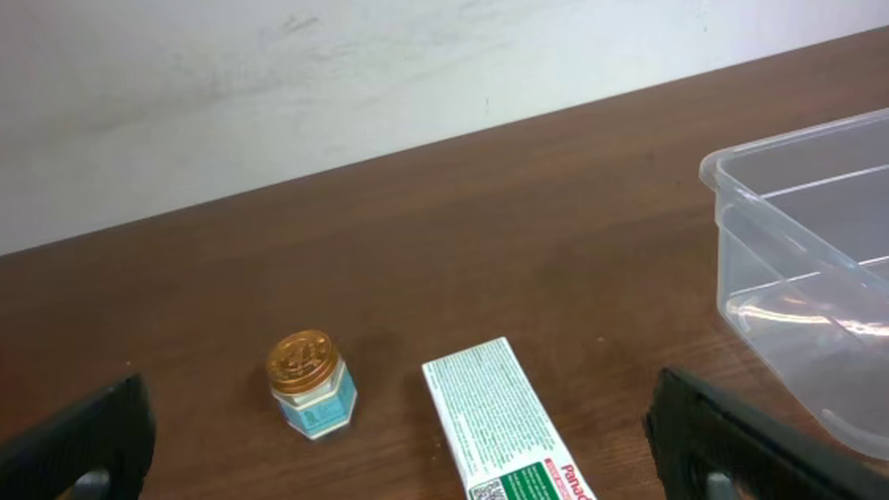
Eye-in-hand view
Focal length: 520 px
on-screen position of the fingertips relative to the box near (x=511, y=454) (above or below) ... Above
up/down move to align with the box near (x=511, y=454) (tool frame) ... Down: 12.3 cm
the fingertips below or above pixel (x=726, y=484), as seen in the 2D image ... Above
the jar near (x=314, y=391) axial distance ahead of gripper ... 13.6 cm
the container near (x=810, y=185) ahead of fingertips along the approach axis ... 19.1 cm
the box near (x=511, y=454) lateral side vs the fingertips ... Right
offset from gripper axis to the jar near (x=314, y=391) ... Left: 4.8 cm; down: 13.5 cm
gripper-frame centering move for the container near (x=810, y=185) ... Right: 22.5 cm; down: 3.7 cm
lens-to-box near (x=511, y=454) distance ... 22.8 cm
